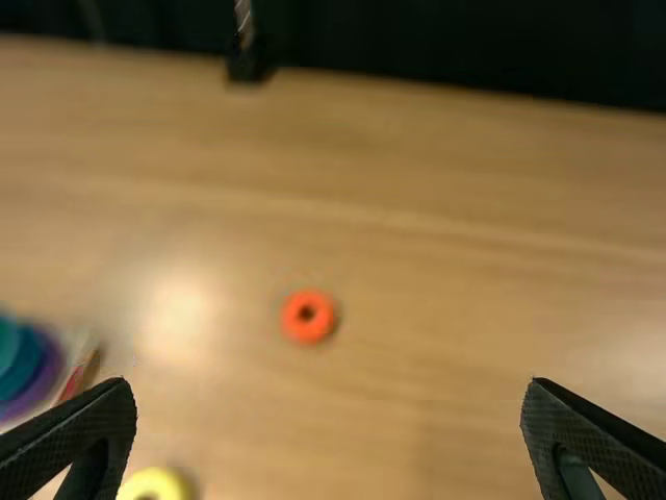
Q1. Check: the point at x=621, y=243 nearer than 10 in to camera?
(A) Yes (B) No
A1. B

Q2. distance from the point at x=621, y=243 to the point at x=541, y=189?
(A) 1.9 in (B) 3.8 in
A2. B

Q3. What depth would a depth sensor at the camera report for the point at x=183, y=56?
(A) 49.9 in (B) 23.5 in
A3. B

